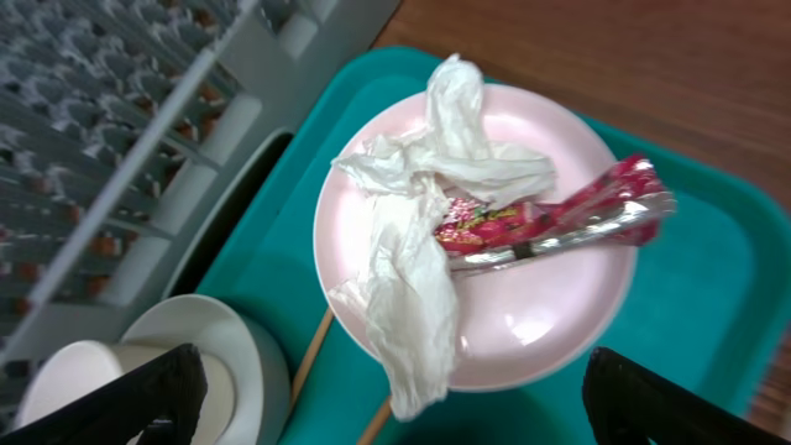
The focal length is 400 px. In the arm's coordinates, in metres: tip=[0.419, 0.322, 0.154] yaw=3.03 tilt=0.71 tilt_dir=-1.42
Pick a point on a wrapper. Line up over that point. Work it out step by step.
Wrapper: pixel (544, 223)
Spot straight below the gripper: (444, 344)
Error right in the picture: about 0.055 m
Error up in the picture: about 0.060 m
Picture right, in the arm's axes = (cos(yaw), sin(yaw)) = (cos(3.03), sin(3.03)) = (-0.994, 0.111)
Picture up, in the arm's axes = (-sin(yaw), cos(yaw)) = (-0.111, -0.994)
Move = error right * picture right + error up * picture up = 0.055 * (-0.994, 0.111) + 0.060 * (-0.111, -0.994) = (-0.061, -0.054) m
Goal = tip + move = (0.419, 0.322) + (-0.061, -0.054) = (0.358, 0.268) m
Length of the move = sqrt((-0.061)^2 + (-0.054)^2) = 0.081 m
Lined up before moving (within 0.02 m)? 0.081 >= 0.02, so no
